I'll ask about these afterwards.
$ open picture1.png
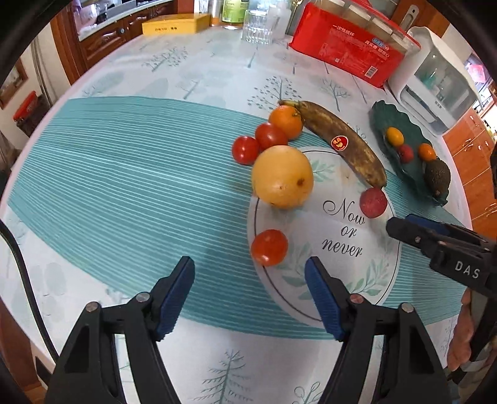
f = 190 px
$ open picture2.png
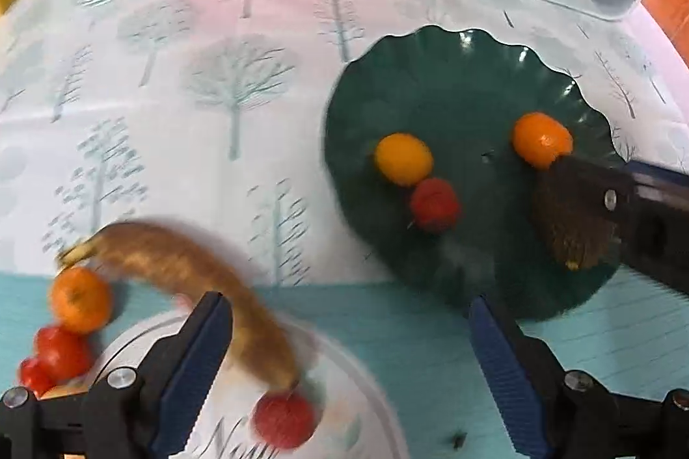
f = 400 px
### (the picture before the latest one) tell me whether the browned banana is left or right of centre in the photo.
Right.

